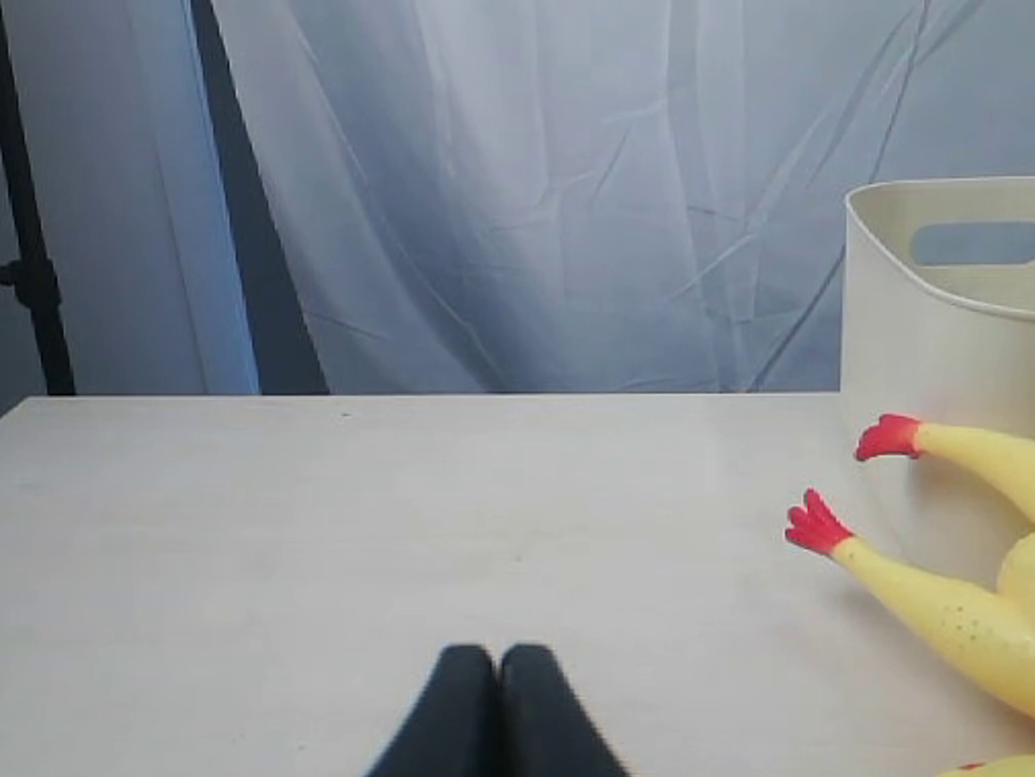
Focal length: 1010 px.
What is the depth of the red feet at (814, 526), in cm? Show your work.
Actual span: about 2.2 cm
Endpoints: (794, 545), (831, 512)
Span in the image = sqrt((831 - 794)^2 + (545 - 512)^2) = 50 px
Distance from the camera = focal length * actual span / span in the image = 1010 * 2.2 / 50 = 44.4 cm
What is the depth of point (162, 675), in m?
0.45
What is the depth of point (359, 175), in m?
0.89
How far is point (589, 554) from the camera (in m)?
0.52
